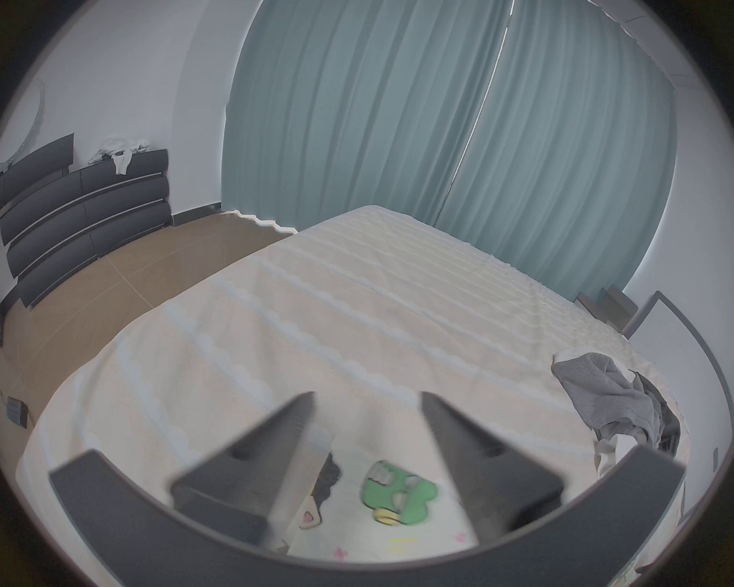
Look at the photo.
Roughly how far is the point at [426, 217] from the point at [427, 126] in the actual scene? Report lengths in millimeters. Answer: It's about 502 millimeters.
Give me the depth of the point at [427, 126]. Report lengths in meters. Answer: Maybe 0.819 meters.
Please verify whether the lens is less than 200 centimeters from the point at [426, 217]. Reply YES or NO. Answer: YES
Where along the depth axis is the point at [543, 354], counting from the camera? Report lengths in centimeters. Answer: About 30.0 centimeters from the camera.
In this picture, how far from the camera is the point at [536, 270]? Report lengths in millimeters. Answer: Close to 1024 millimeters.
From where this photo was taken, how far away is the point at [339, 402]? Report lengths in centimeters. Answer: Its depth is about 16.1 centimeters.
